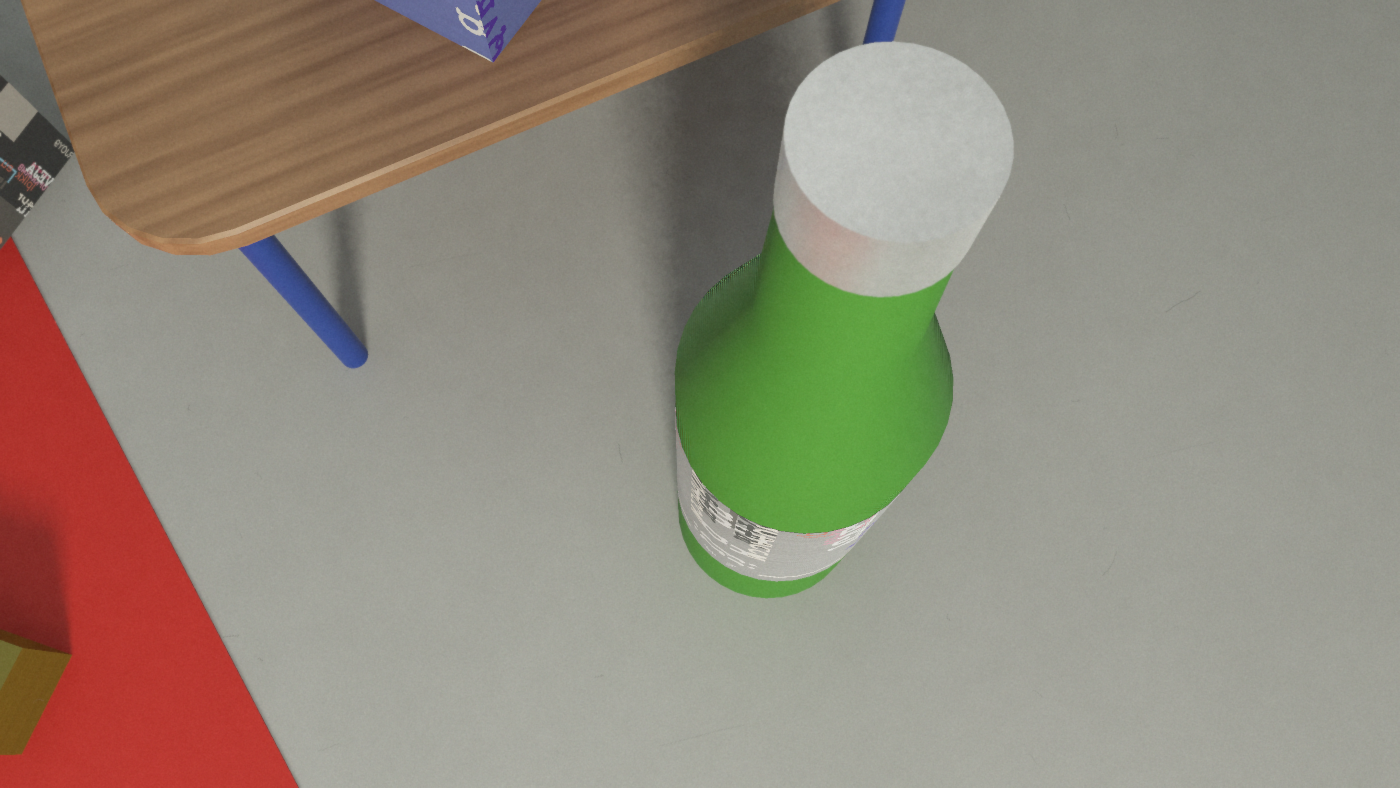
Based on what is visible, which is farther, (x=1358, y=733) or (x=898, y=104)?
(x=1358, y=733)

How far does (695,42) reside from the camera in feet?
0.87

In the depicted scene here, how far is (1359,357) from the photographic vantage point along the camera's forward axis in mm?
376

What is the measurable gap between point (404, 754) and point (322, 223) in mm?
192

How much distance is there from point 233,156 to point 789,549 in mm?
166

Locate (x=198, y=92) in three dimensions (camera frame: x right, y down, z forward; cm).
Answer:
(-12.4, -7.5, 25.9)

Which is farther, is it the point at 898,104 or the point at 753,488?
the point at 753,488

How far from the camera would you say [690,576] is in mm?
348

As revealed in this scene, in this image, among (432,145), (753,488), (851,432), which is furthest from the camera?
(432,145)

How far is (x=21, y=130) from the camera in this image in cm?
36.6

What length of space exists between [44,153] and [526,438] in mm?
207

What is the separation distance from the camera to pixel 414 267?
38.2 cm

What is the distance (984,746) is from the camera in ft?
1.09

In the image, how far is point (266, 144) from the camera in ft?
0.83

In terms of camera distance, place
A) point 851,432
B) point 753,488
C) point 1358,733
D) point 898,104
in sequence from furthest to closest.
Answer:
point 1358,733, point 753,488, point 851,432, point 898,104

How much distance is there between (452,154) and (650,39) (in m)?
0.06

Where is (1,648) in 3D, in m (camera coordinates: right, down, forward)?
(-0.208, 0.076, 0.311)

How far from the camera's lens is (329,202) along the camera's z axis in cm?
25.3

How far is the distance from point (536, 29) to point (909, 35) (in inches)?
7.97

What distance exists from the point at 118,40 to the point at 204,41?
0.071 ft

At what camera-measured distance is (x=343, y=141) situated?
255 millimetres

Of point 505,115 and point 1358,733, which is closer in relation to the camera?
point 505,115

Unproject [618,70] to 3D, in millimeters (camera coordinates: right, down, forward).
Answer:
(-20, -81, 262)
